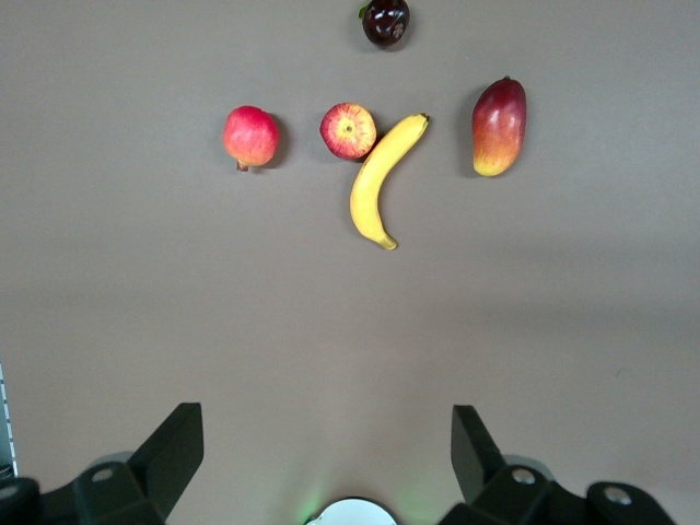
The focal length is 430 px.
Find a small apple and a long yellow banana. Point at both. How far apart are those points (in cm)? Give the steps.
Small apple: pixel (348, 130), depth ~ 54.6 cm
Long yellow banana: pixel (389, 150), depth ~ 56.8 cm
Difference across the image ~ 5.9 cm
Depth difference = 56.8 - 54.6 = 2.2 cm
Total distance = sqrt(difference across the image**2 + depth difference**2) = sqrt(5.9**2 + 2.2**2) = 6.3 cm
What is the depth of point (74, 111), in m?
0.649
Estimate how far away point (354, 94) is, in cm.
59.7
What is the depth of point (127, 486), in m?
0.100
